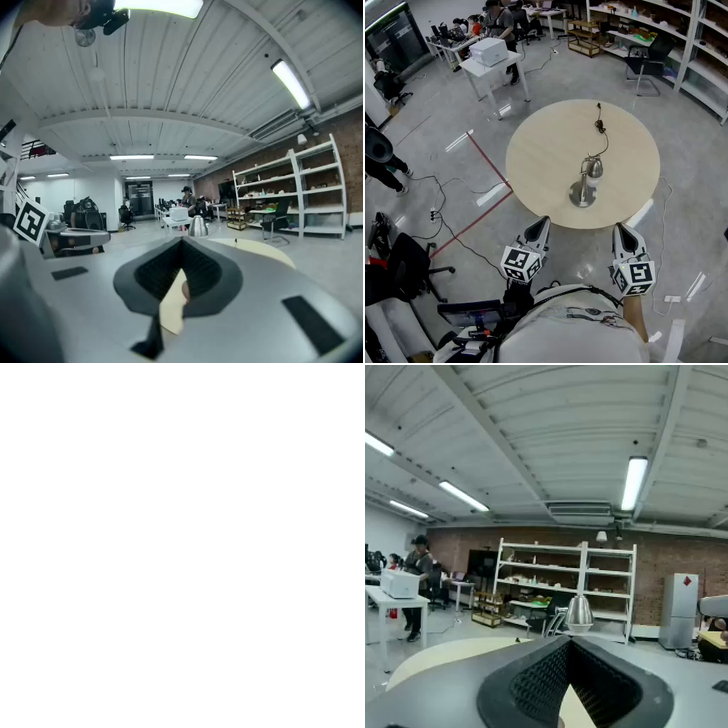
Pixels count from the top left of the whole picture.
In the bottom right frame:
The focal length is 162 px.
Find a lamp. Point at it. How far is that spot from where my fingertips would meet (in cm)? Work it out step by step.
Where the fingertips would meet: at (578, 632), depth ≈ 11.0 cm
Lamp: at (578, 611), depth ≈ 31.6 cm
Forward = object depth - fingertip depth = 31.6 - 11.0 = 20.6 cm
Right of the fingertips ≈ 1.4 cm
Down from the fingertips ≈ 5.4 cm
Distance = √(forward² + right² + down²) = √(20.6² + 1.4² + 5.4²) = 21.3 cm
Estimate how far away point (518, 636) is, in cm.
279.1
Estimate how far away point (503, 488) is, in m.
2.973
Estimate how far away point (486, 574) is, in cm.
386.2
